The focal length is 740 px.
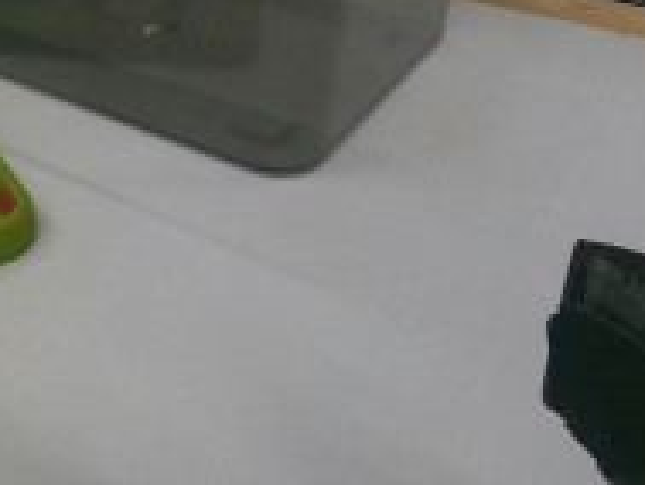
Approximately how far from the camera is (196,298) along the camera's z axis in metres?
0.224

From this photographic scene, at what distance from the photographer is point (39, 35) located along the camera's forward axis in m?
0.285

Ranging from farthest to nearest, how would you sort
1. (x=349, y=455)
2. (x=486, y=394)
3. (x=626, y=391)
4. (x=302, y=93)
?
(x=302, y=93), (x=486, y=394), (x=349, y=455), (x=626, y=391)

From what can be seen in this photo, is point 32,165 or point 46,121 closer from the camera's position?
point 32,165

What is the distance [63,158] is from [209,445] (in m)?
0.138

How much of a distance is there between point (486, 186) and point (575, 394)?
0.198 m

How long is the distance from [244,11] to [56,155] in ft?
0.300

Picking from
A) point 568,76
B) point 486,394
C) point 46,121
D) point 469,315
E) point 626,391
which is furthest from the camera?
point 568,76

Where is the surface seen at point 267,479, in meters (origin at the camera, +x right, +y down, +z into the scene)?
(-0.014, 0.057, 0.181)

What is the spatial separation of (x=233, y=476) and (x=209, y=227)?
9.5 centimetres

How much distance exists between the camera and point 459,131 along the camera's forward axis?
1.033ft

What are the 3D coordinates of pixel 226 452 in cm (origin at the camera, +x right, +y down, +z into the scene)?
(-2.4, 5.2, 18.5)

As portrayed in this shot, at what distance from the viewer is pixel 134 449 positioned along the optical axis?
181 millimetres

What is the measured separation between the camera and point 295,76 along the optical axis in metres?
0.253

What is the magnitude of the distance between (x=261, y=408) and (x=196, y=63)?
12.8 centimetres

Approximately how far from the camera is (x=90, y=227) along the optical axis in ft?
0.793

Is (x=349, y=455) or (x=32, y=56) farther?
(x=32, y=56)

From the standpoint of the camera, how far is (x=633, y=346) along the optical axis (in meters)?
0.086

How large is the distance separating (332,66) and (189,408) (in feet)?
0.416

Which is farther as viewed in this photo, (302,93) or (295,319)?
(302,93)

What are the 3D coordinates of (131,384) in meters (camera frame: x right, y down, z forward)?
(-0.052, 0.038, 0.196)

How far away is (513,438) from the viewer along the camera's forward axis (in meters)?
0.202

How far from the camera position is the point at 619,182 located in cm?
29.9
